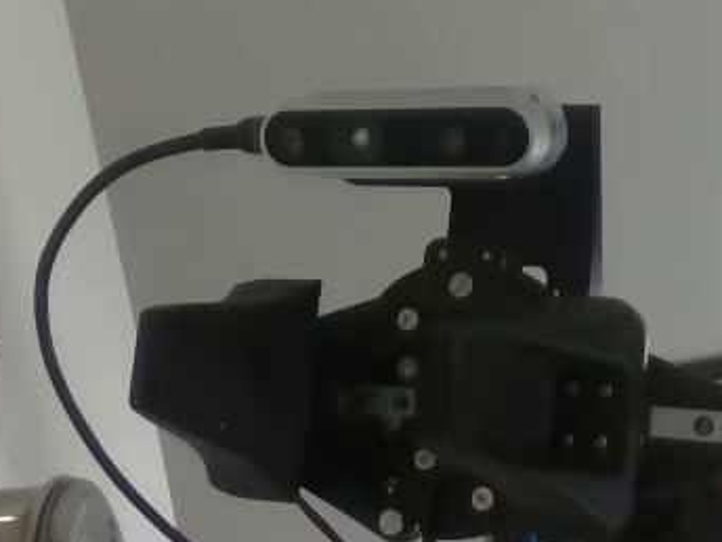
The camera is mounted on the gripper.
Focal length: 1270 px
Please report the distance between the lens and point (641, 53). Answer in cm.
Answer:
84.1
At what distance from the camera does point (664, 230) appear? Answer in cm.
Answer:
86.1
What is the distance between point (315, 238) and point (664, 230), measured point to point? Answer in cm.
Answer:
23.8
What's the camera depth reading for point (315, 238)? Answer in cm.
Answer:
85.3
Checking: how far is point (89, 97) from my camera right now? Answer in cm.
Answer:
85.7
